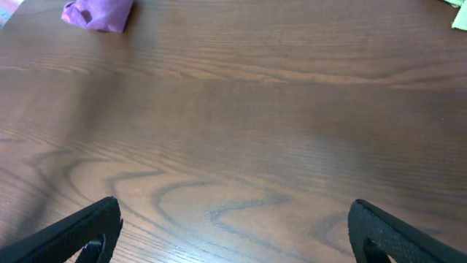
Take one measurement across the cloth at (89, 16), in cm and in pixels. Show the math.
True size ≈ 15.4 cm
Opposite edges: (61, 16), (127, 16)
Size in pixels = 127 − 61 = 66 px
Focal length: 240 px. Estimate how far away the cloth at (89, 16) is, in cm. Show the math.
Depth = focal length × true size ÷ size in pixels = 240 × 15.4 ÷ 66 = 56.0 cm
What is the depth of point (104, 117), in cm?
46.2
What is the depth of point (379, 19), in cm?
38.3
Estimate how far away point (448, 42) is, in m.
0.335
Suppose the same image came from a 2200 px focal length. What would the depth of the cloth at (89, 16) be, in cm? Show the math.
Depth = focal length × true size ÷ size in pixels = 2200 × 15.4 ÷ 66 = 513.3 cm
